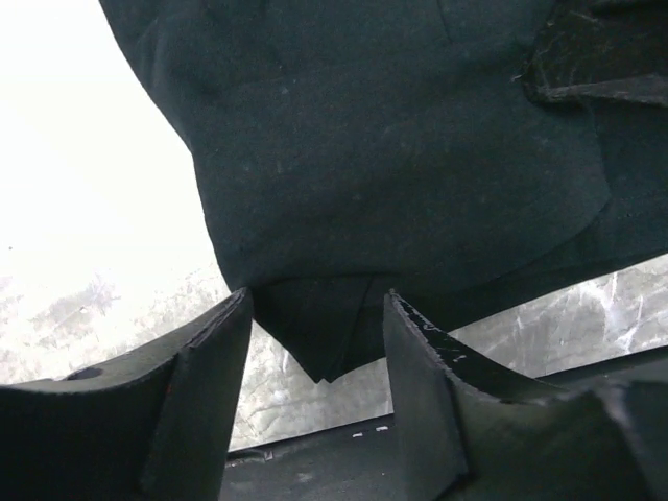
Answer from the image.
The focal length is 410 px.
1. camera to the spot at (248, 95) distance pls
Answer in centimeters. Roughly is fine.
15 cm
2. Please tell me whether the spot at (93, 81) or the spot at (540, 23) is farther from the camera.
the spot at (93, 81)
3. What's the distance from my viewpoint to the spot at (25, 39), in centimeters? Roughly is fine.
19 cm
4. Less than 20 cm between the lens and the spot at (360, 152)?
yes
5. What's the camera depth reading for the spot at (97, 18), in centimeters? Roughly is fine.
18 cm
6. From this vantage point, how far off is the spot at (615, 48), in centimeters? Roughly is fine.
10 cm
